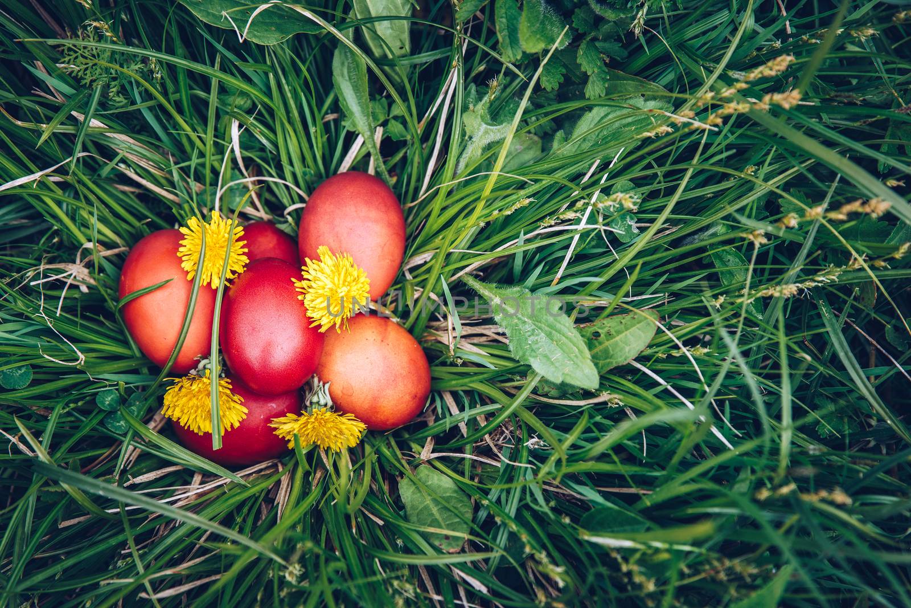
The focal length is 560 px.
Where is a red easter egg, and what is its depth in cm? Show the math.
Location: (165, 302)
Opposite edges: (145, 237), (185, 372)
Size in the image = sqrt((185 - 145)^2 + (372 - 237)^2) = 141 px
Real size: about 5.8 cm
Distance from the camera = focal length * real size / size in the image = 560 * 5.8 / 141 = 23.0 cm
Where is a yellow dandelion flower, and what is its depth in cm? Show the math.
Location: (321, 428)
Opposite edges: (269, 425), (366, 429)
Size in the image = sqrt((366 - 269)^2 + (429 - 425)^2) = 97 px
Real size: about 3.9 cm
Distance from the camera = focal length * real size / size in the image = 560 * 3.9 / 97 = 22.5 cm
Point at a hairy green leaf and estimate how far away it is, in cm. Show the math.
Location: (356, 98)
Opposite edges: (340, 44), (387, 180)
Size in the image = sqrt((387 - 340)^2 + (180 - 44)^2) = 144 px
Real size: about 6.5 cm
Distance from the camera = focal length * real size / size in the image = 560 * 6.5 / 144 = 25.3 cm
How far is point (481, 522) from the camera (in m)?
0.239
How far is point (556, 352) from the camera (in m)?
0.220
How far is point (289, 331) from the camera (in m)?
0.220
